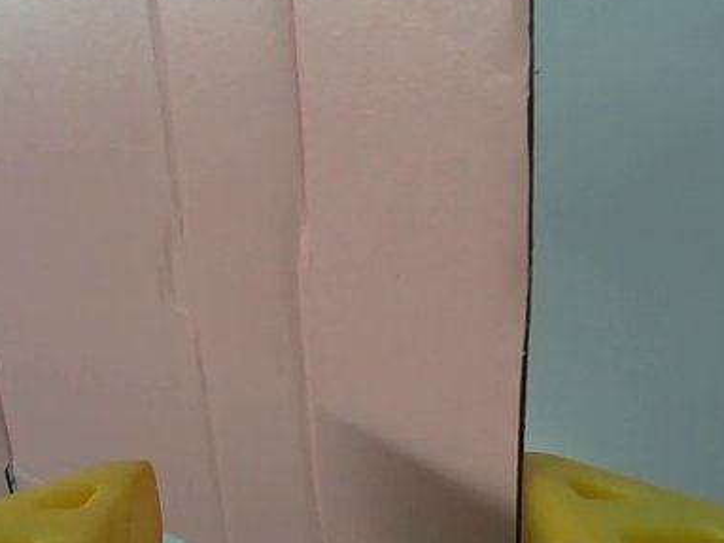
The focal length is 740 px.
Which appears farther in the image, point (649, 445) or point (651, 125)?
point (651, 125)

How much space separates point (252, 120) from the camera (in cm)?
9.6

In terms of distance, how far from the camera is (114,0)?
103mm

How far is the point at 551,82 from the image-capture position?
0.657m

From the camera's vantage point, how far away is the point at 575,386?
0.421 metres

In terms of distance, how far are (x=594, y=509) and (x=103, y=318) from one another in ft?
0.294

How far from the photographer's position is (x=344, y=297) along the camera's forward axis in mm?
93

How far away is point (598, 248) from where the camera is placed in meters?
0.480

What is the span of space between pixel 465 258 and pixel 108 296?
7.3 centimetres

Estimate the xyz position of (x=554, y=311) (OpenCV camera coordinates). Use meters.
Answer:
(0.120, 0.024, 0.470)

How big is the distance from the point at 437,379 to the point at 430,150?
0.028 metres

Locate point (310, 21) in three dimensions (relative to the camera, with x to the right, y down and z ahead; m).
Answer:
(-0.006, -0.029, 0.084)

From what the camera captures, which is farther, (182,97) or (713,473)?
(713,473)

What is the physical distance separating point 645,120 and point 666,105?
0.058 ft

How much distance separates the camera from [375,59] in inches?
3.14

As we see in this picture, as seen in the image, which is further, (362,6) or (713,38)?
(713,38)

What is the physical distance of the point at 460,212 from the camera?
80 mm

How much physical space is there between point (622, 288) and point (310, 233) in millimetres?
389

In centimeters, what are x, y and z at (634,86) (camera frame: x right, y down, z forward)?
(21.0, -14.3, 56.9)

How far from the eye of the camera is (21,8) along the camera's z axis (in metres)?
0.114

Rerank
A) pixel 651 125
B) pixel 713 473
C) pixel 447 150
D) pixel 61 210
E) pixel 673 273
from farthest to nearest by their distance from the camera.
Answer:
pixel 651 125, pixel 673 273, pixel 713 473, pixel 61 210, pixel 447 150

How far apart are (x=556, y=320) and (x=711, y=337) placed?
9.7 cm

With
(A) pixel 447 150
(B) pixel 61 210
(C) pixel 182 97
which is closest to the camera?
(A) pixel 447 150
